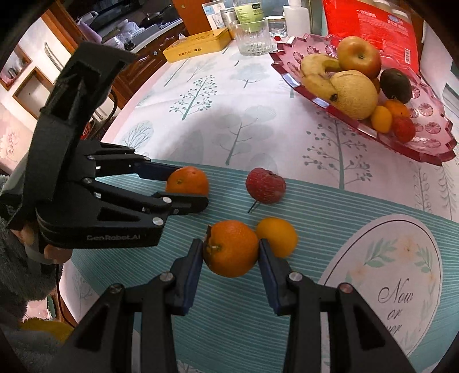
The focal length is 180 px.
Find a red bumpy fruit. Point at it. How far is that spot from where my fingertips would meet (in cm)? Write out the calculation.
Where the fingertips would meet: pixel (231, 245), depth ≈ 12.9 cm
Red bumpy fruit: pixel (265, 186), depth ≈ 14.4 cm
Ahead = object depth − fingertip depth = 14.4 − 12.9 = 1.5 cm
Right of the fingertips ≈ 2.8 cm
Down from the fingertips ≈ -4.6 cm
Total distance = √(ahead² + right² + down²) = √(1.5² + 2.8² + (-4.6)²) = 5.6 cm
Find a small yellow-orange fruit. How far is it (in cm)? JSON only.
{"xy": [278, 236], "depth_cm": 12.8}
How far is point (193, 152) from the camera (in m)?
0.217
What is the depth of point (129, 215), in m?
0.092
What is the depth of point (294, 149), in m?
0.182
